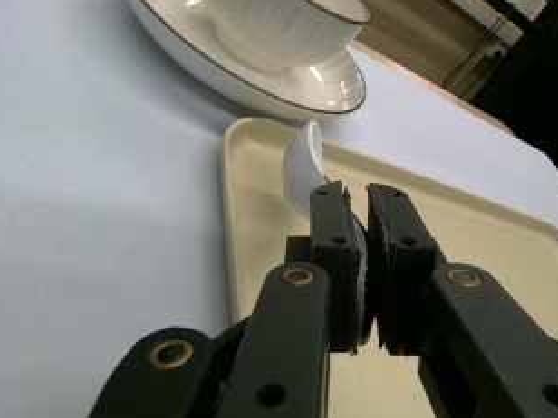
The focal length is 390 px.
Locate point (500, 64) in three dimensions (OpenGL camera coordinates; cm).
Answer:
(87.7, 57.4, -147.3)

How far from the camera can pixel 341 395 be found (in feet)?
0.495

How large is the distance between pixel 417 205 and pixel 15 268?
234mm

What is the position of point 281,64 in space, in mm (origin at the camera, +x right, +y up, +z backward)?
(2, 94, -257)

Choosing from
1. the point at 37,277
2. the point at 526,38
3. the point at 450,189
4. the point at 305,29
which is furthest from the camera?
the point at 526,38

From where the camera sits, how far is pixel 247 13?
0.733 feet

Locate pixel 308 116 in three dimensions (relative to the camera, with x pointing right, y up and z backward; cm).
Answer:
(1.8, 5.5, -23.5)

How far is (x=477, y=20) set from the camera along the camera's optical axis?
1.545 metres

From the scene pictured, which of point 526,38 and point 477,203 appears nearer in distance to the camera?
point 477,203

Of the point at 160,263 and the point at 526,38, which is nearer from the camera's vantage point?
the point at 160,263

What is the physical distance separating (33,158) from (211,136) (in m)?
0.085

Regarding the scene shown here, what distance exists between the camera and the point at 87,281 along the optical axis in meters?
0.137

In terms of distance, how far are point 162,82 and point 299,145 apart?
0.354ft

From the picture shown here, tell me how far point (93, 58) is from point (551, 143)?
1447 millimetres

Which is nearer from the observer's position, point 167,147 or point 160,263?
point 160,263

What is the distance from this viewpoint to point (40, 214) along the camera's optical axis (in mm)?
144

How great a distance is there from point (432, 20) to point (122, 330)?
1.773 m

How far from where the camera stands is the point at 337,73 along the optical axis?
0.308 meters

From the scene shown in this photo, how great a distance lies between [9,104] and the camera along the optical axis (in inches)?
6.56

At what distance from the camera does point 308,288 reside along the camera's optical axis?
0.068 meters

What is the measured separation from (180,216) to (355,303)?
0.364 ft

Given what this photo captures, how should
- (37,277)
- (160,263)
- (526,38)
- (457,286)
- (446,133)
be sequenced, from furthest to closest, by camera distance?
(526,38) → (446,133) → (160,263) → (37,277) → (457,286)

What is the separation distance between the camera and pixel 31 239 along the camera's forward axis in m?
0.137
